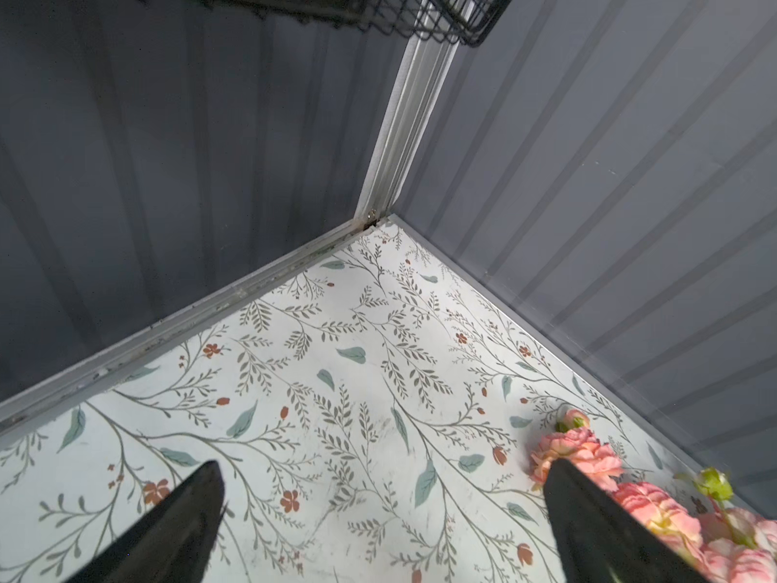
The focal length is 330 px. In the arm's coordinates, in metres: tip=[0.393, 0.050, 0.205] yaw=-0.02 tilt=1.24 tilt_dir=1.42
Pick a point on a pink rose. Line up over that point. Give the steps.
Pink rose: pixel (575, 446)
Going straight down, the gripper lands at: (285, 562)
Gap right in the image ≈ 0.232 m
Gap up in the image ≈ 0.076 m
Image right, in the arm's axes = (cos(yaw), sin(yaw)) = (cos(-0.02), sin(-0.02)) = (1.000, -0.020)
Image up, in the arm's axes = (-sin(yaw), cos(yaw)) = (0.020, 1.000)
Move = gap right × image right + gap up × image up = 0.232 × (1.000, -0.020) + 0.076 × (0.020, 1.000) = (0.234, 0.071) m
Goal = tip + move = (0.393, 0.050) + (0.234, 0.071) = (0.627, 0.121) m
Length of the move = √(0.234² + 0.071²) = 0.245 m
Lined up before moving (within 0.02 m)? 0.245 ≥ 0.02, so no
